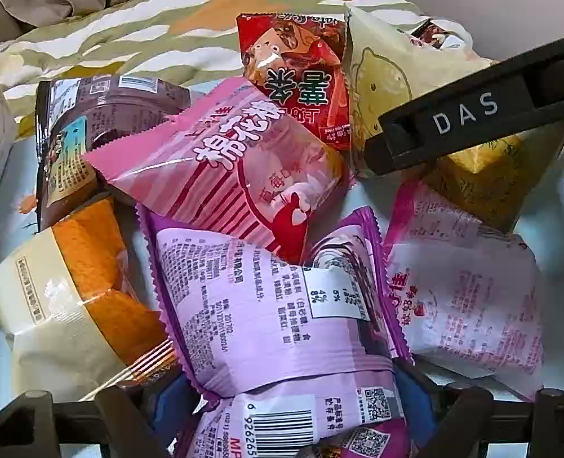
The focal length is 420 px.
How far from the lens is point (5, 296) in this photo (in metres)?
0.154

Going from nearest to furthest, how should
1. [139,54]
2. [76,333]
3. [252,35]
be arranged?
[76,333] < [252,35] < [139,54]

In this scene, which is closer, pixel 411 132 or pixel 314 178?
pixel 411 132

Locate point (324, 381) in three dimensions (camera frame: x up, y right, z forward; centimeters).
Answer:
(-4.1, 1.1, 10.7)

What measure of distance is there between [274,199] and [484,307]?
0.103m

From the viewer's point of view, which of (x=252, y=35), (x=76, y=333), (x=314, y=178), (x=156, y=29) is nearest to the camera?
(x=76, y=333)

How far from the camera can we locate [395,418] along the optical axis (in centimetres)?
10.7

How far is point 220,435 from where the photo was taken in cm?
10.5

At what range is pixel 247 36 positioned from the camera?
29.3 cm

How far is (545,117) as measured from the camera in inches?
3.62

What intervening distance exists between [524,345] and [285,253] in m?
0.115

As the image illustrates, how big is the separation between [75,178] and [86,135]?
24 millimetres

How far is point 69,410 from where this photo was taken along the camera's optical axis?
0.085 meters

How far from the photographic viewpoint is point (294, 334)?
114 millimetres

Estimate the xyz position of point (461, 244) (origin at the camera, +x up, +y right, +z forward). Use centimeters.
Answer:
(-0.5, 7.8, 17.3)

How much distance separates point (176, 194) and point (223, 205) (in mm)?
21

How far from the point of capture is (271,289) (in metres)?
0.121

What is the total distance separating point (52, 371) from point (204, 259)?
83 millimetres

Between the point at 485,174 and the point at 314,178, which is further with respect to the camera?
the point at 314,178

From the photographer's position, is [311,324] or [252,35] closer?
[311,324]

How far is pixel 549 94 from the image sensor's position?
93 mm

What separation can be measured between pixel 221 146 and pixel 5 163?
24.6 cm

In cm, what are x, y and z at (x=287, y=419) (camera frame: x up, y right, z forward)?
(-5.0, 0.1, 10.3)
